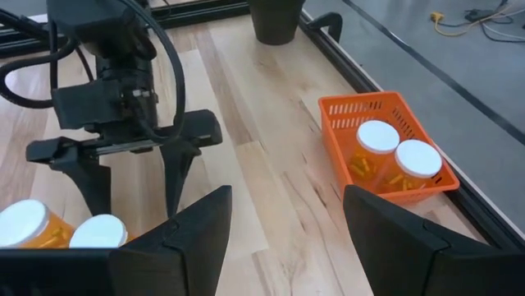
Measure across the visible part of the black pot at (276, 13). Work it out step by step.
True size ≈ 8.6 cm
Opposite edges: (253, 22), (298, 22)
Size in the image = 298 - 253 = 45 px
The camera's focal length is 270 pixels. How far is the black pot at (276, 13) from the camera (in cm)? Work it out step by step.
Distance = focal length * true size / size in the image = 270 * 8.6 / 45 = 51.6 cm
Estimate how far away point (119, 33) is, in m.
0.230
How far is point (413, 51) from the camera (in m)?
2.008
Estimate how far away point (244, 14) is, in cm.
62.0
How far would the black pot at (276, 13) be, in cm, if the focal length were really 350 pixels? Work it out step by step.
Distance = focal length * true size / size in the image = 350 * 8.6 / 45 = 66.9 cm
